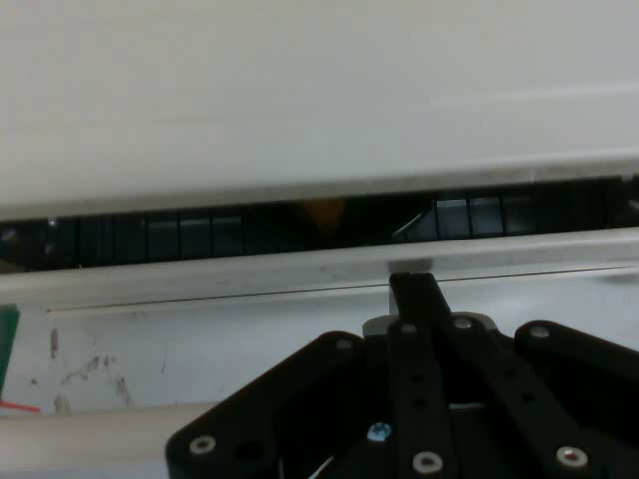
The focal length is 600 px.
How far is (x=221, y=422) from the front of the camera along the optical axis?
0.115 m

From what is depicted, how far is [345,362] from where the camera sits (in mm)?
135

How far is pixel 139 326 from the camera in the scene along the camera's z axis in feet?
1.456

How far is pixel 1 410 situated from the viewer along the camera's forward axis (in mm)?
434

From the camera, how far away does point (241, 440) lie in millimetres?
110
